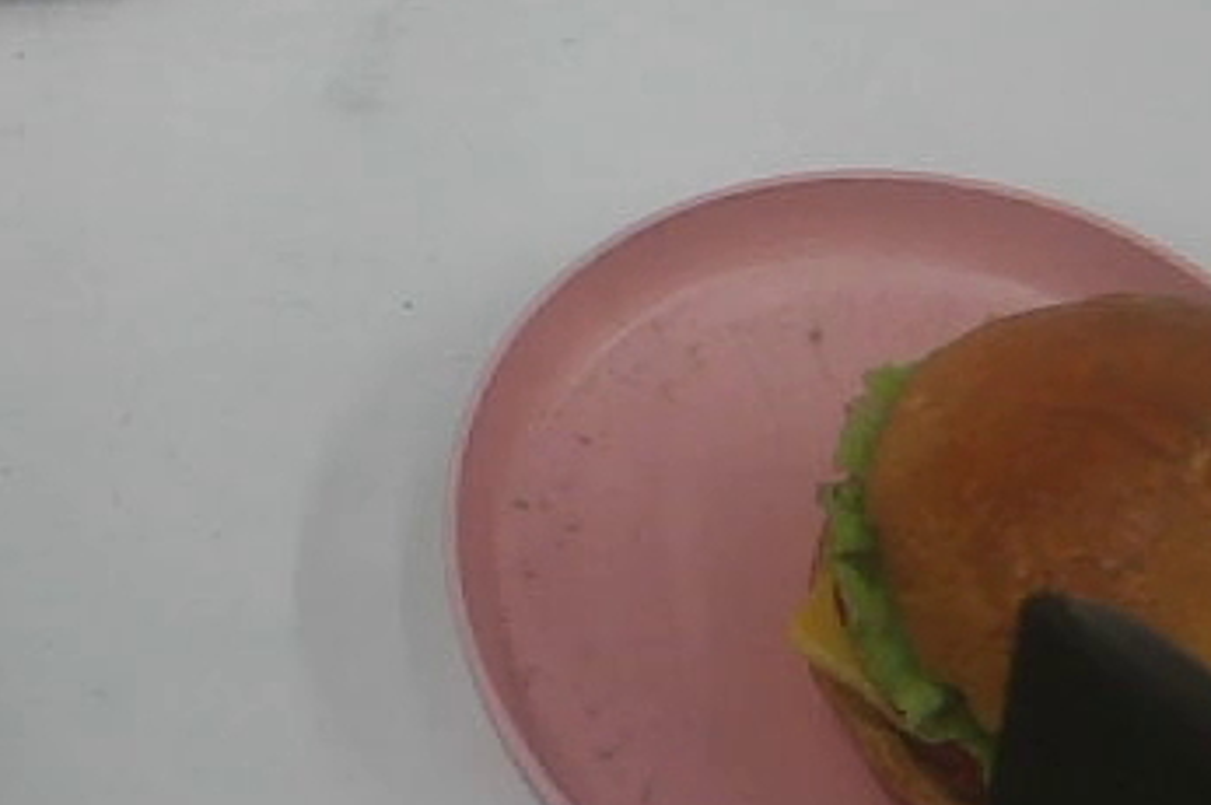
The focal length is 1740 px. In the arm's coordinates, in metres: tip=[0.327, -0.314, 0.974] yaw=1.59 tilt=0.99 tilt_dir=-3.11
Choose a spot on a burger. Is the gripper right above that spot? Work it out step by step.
Burger: at (1139, 537)
Where the gripper would land: below the picture
Offset right in the picture ≈ 0.116 m
Offset up in the picture ≈ 0.093 m
Picture right, in the arm's axes = (cos(yaw), sin(yaw)) = (cos(1.59), sin(1.59)) = (-0.019, 1.000)
Picture up, in the arm's axes = (-sin(yaw), cos(yaw)) = (-1.000, -0.019)
Move = offset right × picture right + offset up × picture up = 0.116 × (-0.019, 1.000) + 0.093 × (-1.000, -0.019) = (-0.095, 0.114) m
New position = tip + move = (0.327, -0.314) + (-0.095, 0.114) = (0.232, -0.200) m
Length of the move = √((-0.095)² + 0.114²) = 0.148 m
Lined up (within 0.02 m)? 0.148 ≥ 0.02, so no
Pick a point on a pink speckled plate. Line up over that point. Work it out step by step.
Pink speckled plate: at (649, 523)
Where the gripper would land: below the picture
Offset right in the picture ≈ 0.043 m
Offset up in the picture ≈ 0.144 m
Picture right, in the arm's axes = (cos(yaw), sin(yaw)) = (cos(1.59), sin(1.59)) = (-0.019, 1.000)
Picture up, in the arm's axes = (-sin(yaw), cos(yaw)) = (-1.000, -0.019)
Move = offset right × picture right + offset up × picture up = 0.043 × (-0.019, 1.000) + 0.144 × (-1.000, -0.019) = (-0.145, 0.040) m
New position = tip + move = (0.327, -0.314) + (-0.145, 0.040) = (0.182, -0.274) m
Length of the move = √((-0.145)² + 0.040²) = 0.150 m
Already lined up (within 0.02 m)? 0.150 ≥ 0.02, so no
